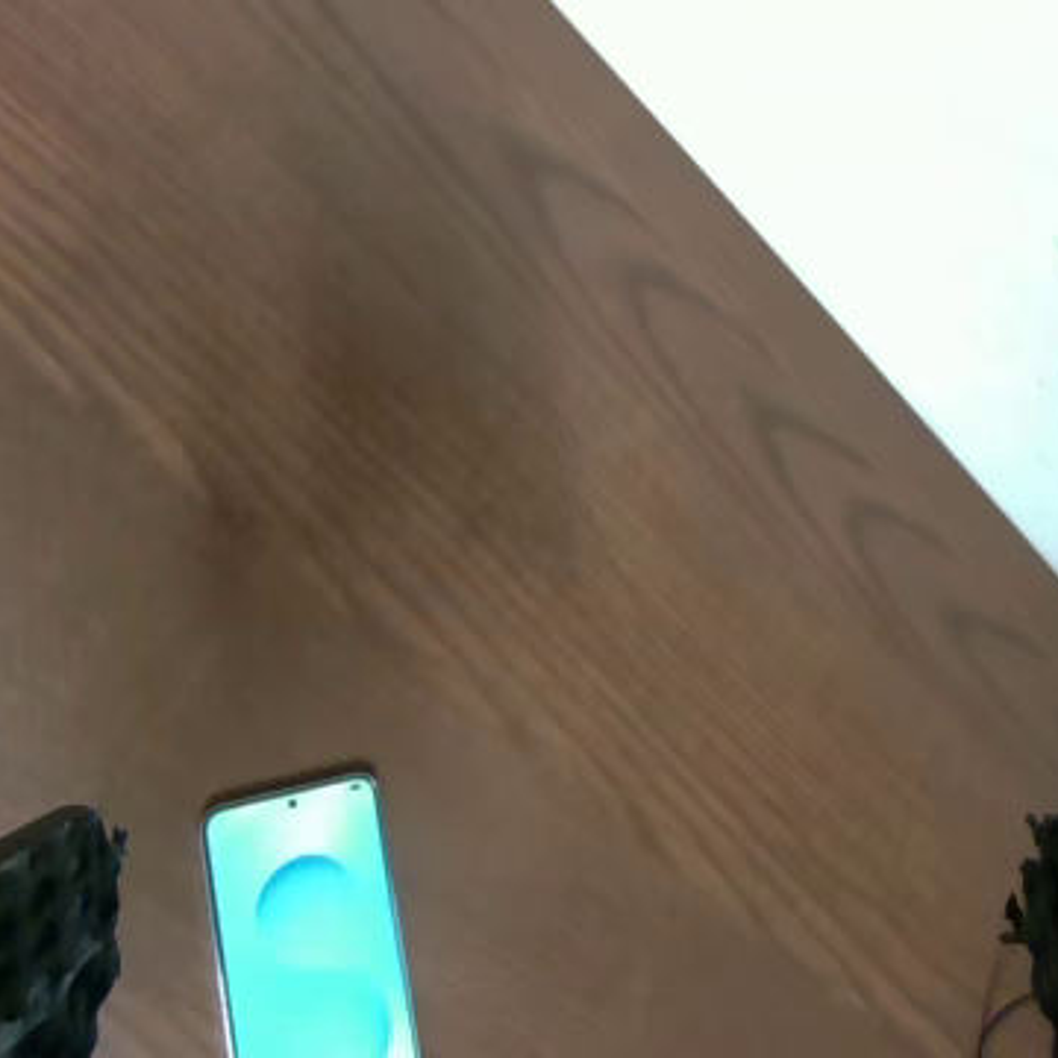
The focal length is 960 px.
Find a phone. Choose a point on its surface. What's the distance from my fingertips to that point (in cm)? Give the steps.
Where the fingertips would meet: at (556, 869), depth ≈ 9.5 cm
Phone: at (307, 924), depth ≈ 36.5 cm
Ahead = object depth - fingertip depth = 36.5 - 9.5 = 27.0 cm
Right of the fingertips ≈ -9.8 cm
Down from the fingertips ≈ 11.7 cm
Distance = √(ahead² + right² + down²) = √(27.0² + (-9.8)² + 11.7²) = 31.0 cm
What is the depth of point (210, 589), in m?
0.379
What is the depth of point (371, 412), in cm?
43.2
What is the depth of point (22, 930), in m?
0.083
